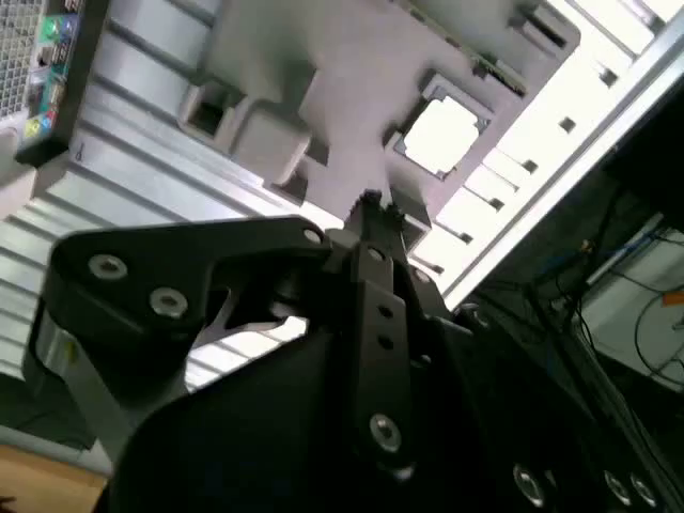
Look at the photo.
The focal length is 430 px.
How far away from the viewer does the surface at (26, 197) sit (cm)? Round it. Its depth is about 30 centimetres.
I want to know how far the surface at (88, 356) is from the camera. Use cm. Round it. That's 7 centimetres.
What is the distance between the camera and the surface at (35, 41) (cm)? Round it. Depth: 25 centimetres.
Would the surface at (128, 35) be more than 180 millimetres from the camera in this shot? yes
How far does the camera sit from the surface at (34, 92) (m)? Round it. About 0.27 metres from the camera.
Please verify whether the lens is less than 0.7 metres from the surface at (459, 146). yes
